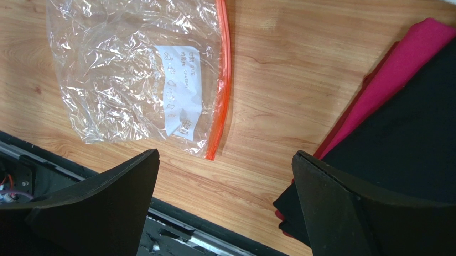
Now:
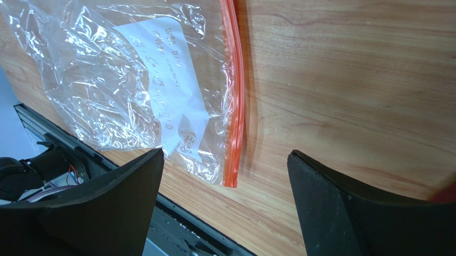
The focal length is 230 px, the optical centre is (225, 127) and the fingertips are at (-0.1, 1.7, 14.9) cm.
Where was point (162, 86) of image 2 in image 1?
[175, 86]
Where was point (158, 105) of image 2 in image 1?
[169, 98]
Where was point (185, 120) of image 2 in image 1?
[184, 112]
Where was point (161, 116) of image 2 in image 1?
[167, 107]
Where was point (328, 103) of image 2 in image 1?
[273, 103]
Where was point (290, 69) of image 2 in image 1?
[255, 84]
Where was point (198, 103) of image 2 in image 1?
[198, 99]
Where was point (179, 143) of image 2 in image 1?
[178, 126]
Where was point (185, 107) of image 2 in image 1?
[188, 101]
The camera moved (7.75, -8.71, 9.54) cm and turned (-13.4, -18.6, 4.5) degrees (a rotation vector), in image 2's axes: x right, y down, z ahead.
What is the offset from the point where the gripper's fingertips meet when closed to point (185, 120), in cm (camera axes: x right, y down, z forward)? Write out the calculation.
In image 1: (184, 112)
Lens distortion: small
Without the rotation = (184, 112) rotated by (13.4, 18.6, -4.5) degrees = (256, 56)
Parallax in x = 256 - 185 = 71 px
Pixels from centre = 256 - 225 = 31 px
Depth = (focal length * move right - pixels from centre * move ahead) / parallax = (230 * 7.75 - 31 * 9.54) / 71 = (1782.5 - 295.74) / 71 = 1486.76 / 71 = 20.9 cm
Right of the camera = (x - centre x) * depth / focal length = (185 - 225) * 20.9 / 230 = -3.6 cm
Down from the camera = (y - centre y) * depth / focal length = (120 - 127) * 20.9 / 230 = -0.6 cm
Offset = (right, down, depth) - fingertips = (-3.6, -0.6, 20.9) - (-0.1, 1.7, 14.9) = (-3.5, -2.3, 6.0) cm
Between the fingers? no
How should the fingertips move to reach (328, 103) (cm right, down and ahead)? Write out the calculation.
In image 1: (273, 103)
Lens distortion: small
Without the rotation = (273, 103) rotated by (13.4, 18.6, -4.5) degrees = (361, 30)
Parallax in y = 30 - 103 = -73 px
Pixels from centre = 30 - 127 = -97 px
Depth = (focal length * move down - pixels from centre * move ahead) / parallax = (230 * (-8.71) - (-97) * 9.54) / (-73) = (-2003.3 - (-925.38)) / (-73) = -1077.92 / (-73) = 14.8 cm
Right of the camera = (x - centre x) * depth / focal length = (328 - 225) * 14.8 / 230 = 6.6 cm
Down from the camera = (y - centre y) * depth / focal length = (103 - 127) * 14.8 / 230 = -1.5 cm
Offset = (right, down, depth) - fingertips = (6.6, -1.5, 14.8) - (-0.1, 1.7, 14.9) = (6.7, -3.2, -0.1) cm
Between the fingers? no
